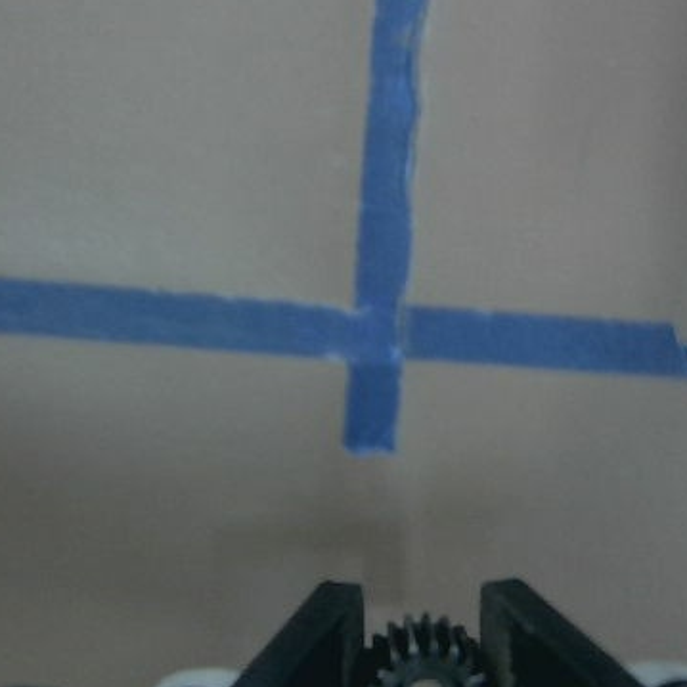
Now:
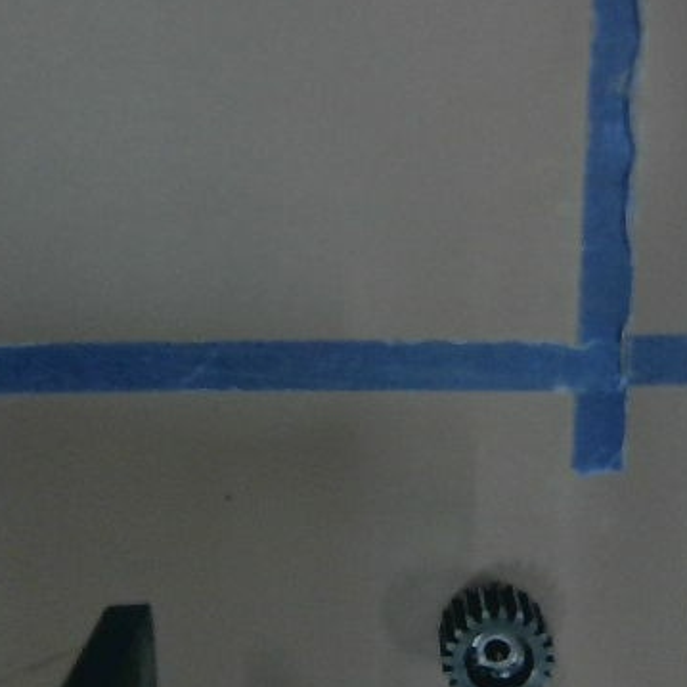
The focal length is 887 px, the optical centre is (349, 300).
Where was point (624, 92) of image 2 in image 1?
[408, 46]
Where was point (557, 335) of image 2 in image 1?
[331, 298]
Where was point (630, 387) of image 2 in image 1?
[404, 360]
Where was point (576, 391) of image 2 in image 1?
[349, 360]
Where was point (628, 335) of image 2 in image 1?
[404, 305]
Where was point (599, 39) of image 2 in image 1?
out of view
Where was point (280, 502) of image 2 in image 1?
[26, 458]
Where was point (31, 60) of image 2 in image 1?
out of view
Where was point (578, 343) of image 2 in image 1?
[353, 308]
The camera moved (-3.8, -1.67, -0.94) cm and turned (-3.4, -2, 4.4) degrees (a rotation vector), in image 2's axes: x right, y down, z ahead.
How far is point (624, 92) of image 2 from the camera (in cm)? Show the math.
Match in image 1: (408, 46)
Lens distortion: small
Corrected for the turn = (408, 46) rotated by (3.4, 2, -4.4) degrees = (418, -18)
Parallax in x = 418 - 624 = -206 px
Pixels from centre = 418 - 349 = 69 px
Depth = (focal length × move right - pixels from centre × move ahead) / parallax = (887 × (-3.8) - 69 × (-0.94)) / (-206) = (-3370.6 - (-64.86)) / (-206) = -3305.74 / (-206) = 16.0 cm
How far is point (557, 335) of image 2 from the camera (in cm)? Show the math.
Match in image 1: (331, 298)
Lens distortion: small
Corrected for the turn = (331, 298) rotated by (3.4, 2, -4.4) degrees = (360, 246)
Parallax in x = 360 - 557 = -197 px
Pixels from centre = 360 - 349 = 11 px
Depth = (focal length × move right - pixels from centre × move ahead) / parallax = (887 × (-3.8) - 11 × (-0.94)) / (-197) = (-3370.6 - (-10.34)) / (-197) = -3360.26 / (-197) = 17.1 cm
